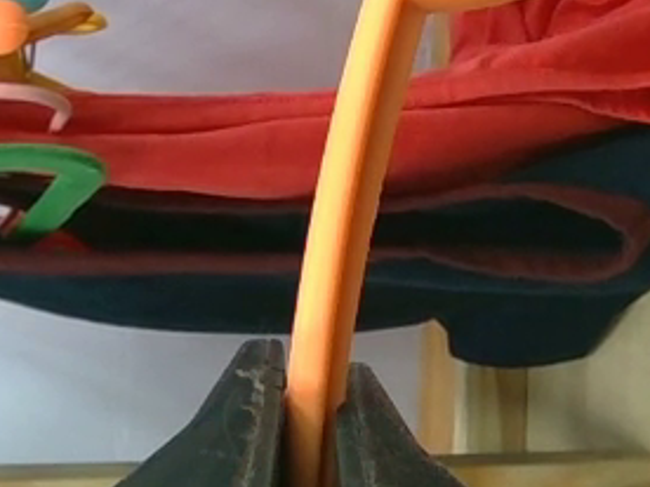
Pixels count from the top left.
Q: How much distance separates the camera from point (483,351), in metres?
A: Around 0.639 m
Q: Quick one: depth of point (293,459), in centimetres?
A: Around 11.2 cm
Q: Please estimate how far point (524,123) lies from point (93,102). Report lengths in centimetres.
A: Around 15.9 cm
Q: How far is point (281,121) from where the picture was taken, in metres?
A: Around 0.332 m
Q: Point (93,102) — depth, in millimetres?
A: Around 299 mm
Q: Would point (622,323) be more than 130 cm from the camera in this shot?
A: No
